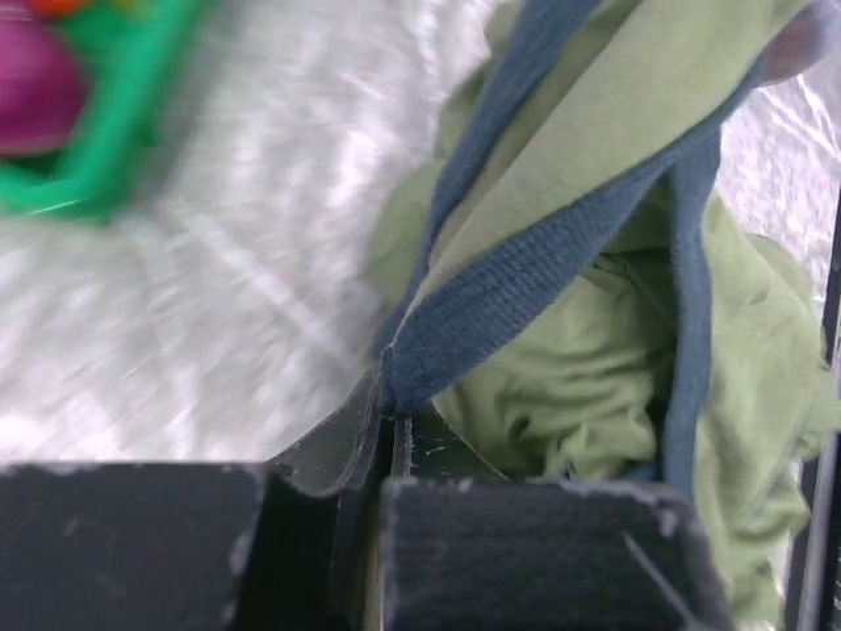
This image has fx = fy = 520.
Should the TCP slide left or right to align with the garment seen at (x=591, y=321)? right
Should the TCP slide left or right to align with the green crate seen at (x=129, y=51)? left
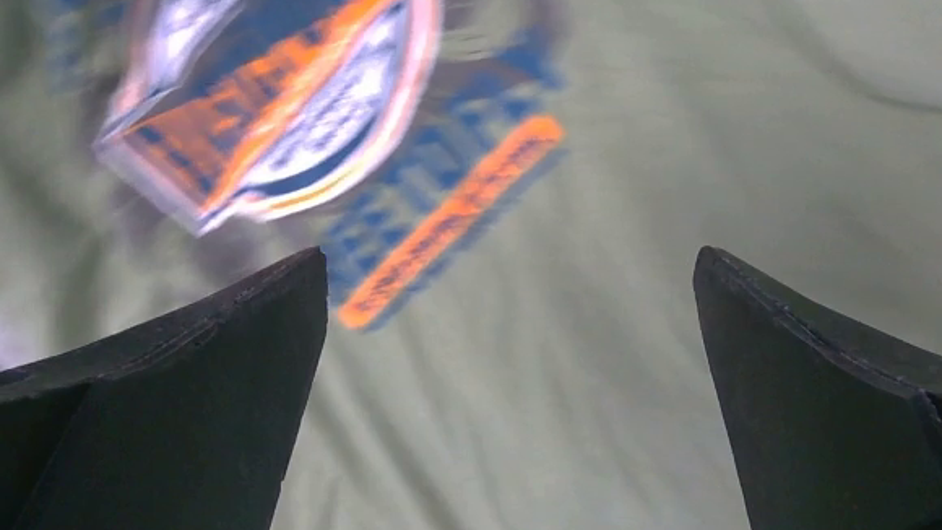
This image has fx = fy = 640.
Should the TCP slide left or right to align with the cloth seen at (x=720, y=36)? right
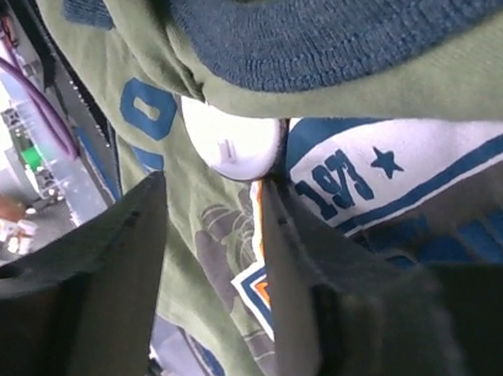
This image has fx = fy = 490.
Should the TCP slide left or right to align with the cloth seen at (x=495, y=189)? right
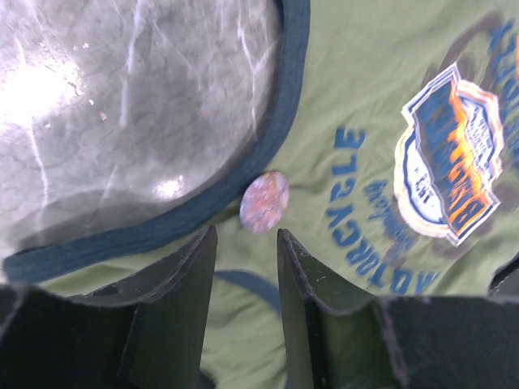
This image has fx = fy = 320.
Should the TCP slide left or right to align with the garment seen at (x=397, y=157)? right
